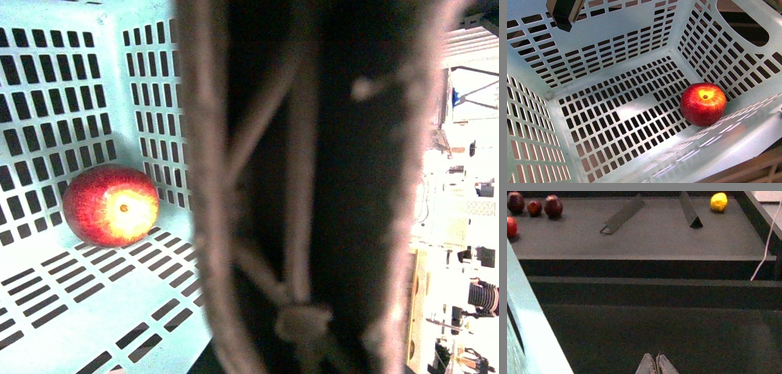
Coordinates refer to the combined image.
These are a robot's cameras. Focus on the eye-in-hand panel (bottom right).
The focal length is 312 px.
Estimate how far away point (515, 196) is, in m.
1.279
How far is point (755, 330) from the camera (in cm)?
71.2
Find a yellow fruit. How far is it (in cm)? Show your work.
Pixel: (719, 201)
Edge pixels: (718, 192), (718, 213)
Size in the image = 213 - 192 = 21 px
Actual size ≈ 8.0 cm
Distance = focal length × actual size / size in the image = 312 × 8.0 / 21 = 118.9 cm
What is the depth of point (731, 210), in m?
1.272
